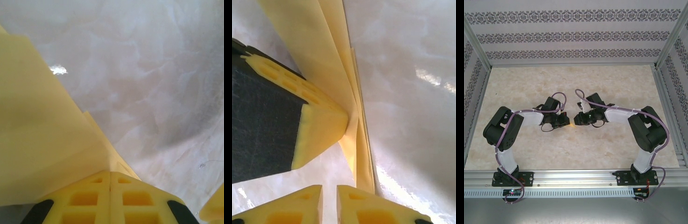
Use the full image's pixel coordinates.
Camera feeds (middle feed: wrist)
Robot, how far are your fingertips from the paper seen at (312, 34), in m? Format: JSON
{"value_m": 0.101}

